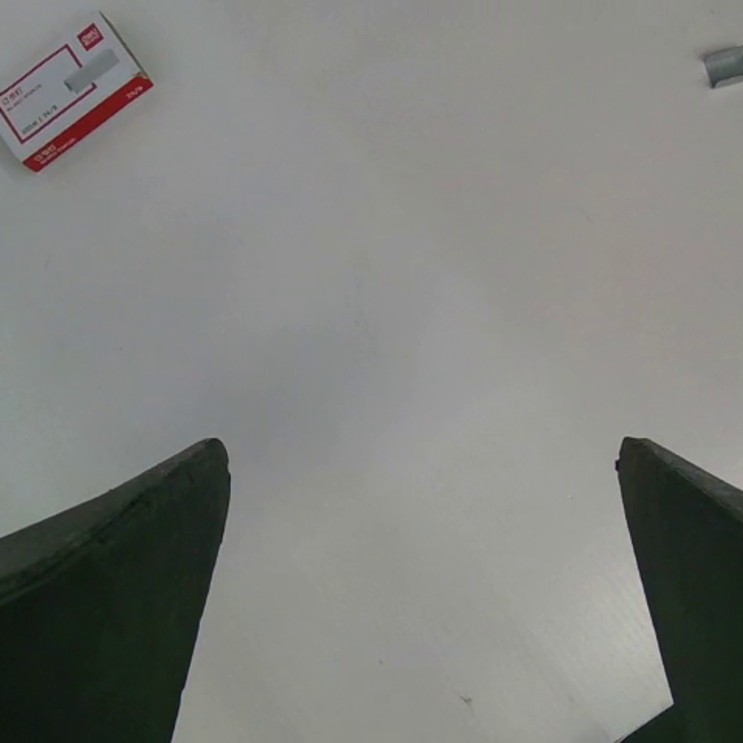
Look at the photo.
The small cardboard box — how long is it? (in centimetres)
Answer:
Approximately 6.9 cm.
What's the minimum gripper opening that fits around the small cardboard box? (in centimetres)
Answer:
Approximately 4.0 cm.
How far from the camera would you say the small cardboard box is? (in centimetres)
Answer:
Approximately 29.5 cm.
